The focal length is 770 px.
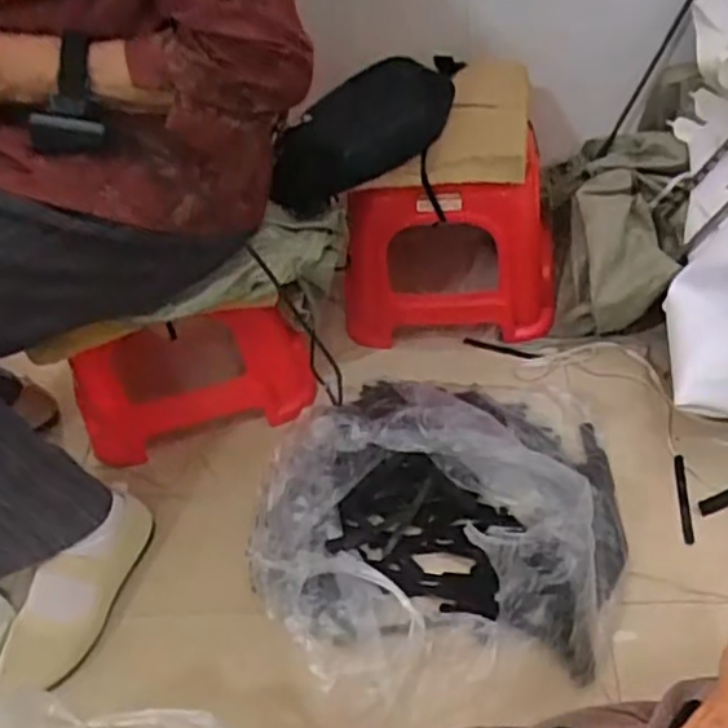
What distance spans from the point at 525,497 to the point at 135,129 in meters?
0.553

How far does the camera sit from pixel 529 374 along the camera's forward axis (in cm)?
112.3

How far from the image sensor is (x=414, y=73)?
102.7cm

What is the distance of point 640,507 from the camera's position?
0.907 metres

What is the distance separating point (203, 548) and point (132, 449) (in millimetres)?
190

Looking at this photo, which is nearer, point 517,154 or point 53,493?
point 53,493

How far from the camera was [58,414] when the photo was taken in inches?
46.00

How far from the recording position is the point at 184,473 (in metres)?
1.048

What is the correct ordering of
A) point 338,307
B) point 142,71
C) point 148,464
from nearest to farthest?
point 142,71
point 148,464
point 338,307

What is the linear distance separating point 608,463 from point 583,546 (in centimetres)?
25.5

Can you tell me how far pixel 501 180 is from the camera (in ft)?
3.258

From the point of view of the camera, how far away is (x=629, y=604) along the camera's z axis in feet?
2.707

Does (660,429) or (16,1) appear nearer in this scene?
(16,1)

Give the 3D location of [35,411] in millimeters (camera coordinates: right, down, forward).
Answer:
(-468, 69, 1135)

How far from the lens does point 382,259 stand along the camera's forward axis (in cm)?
111.8

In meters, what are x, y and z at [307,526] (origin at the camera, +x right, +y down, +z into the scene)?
(-0.065, 0.187, 0.886)

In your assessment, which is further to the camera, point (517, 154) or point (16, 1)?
point (517, 154)

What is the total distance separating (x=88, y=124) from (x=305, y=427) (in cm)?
38.8

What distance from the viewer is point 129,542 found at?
93.0cm

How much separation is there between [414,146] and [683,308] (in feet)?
1.336

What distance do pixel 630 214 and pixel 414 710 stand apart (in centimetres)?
75.5

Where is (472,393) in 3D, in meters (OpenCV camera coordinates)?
(0.144, 0.040, 1.017)

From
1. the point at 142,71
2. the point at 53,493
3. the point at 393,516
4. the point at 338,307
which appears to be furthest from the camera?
the point at 338,307
